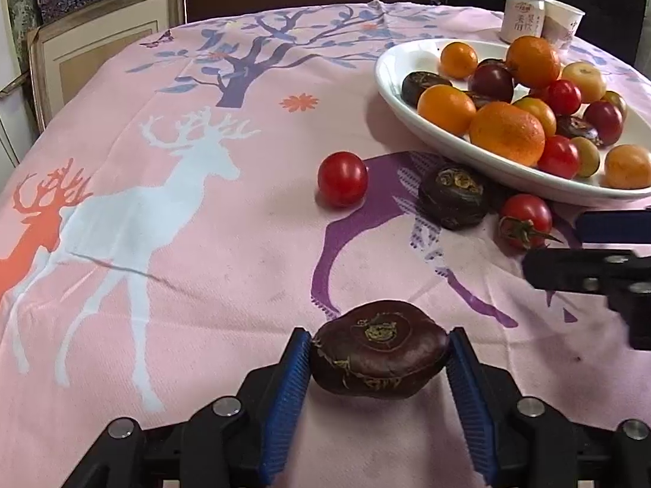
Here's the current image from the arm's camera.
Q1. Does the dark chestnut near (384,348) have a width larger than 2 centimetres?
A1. yes

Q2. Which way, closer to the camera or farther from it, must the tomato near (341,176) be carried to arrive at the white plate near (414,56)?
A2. farther

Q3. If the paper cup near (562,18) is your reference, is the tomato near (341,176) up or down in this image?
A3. down

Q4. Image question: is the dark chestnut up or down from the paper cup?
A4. down

